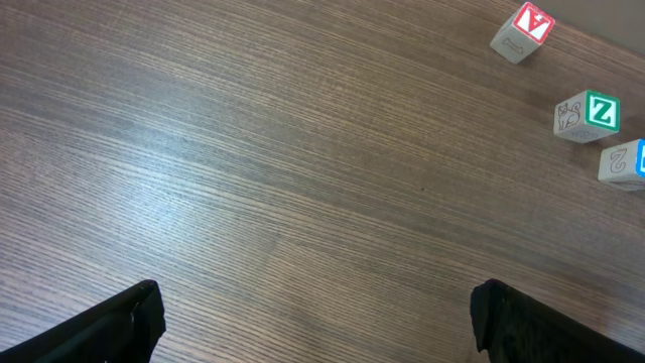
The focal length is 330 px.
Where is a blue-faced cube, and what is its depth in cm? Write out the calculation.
Pixel: (621, 171)
Edge pixels: (621, 145), (621, 189)
Size in pixels = 189 - 145 = 44 px
Real size ~ 3.7 cm
Depth = focal length * real size / size in pixels = 330 * 3.7 / 44 = 27.8 cm
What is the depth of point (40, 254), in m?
0.215
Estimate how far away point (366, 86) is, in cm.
26.8
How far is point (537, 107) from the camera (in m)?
0.284
